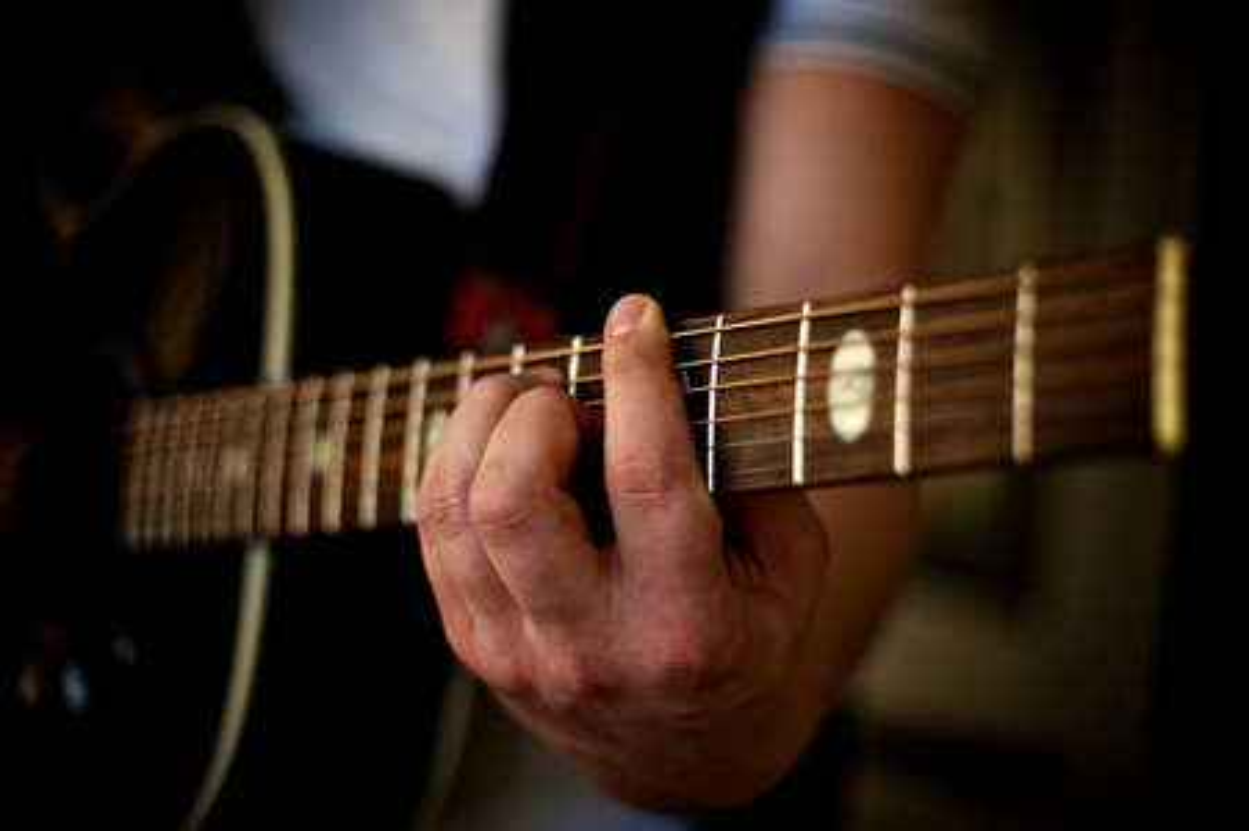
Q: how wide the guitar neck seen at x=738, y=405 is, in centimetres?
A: 4.7 centimetres
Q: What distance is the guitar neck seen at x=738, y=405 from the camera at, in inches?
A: 17.3 inches
